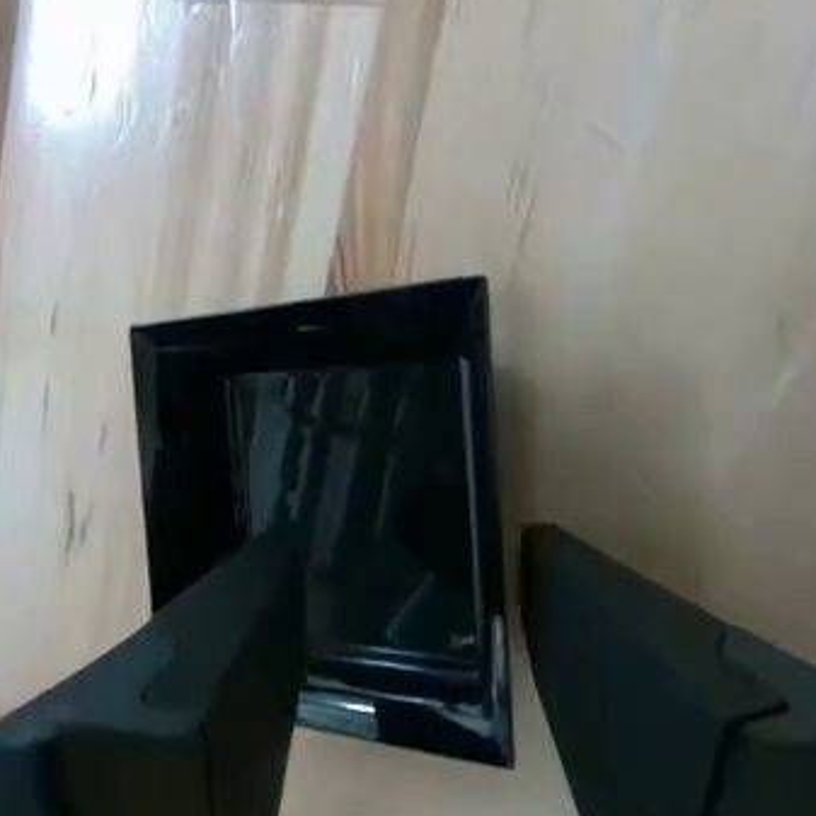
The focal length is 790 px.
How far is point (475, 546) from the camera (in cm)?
10.2
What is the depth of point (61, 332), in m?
0.158
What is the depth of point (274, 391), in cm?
11.6
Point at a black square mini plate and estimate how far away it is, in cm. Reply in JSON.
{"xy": [296, 509], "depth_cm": 11.6}
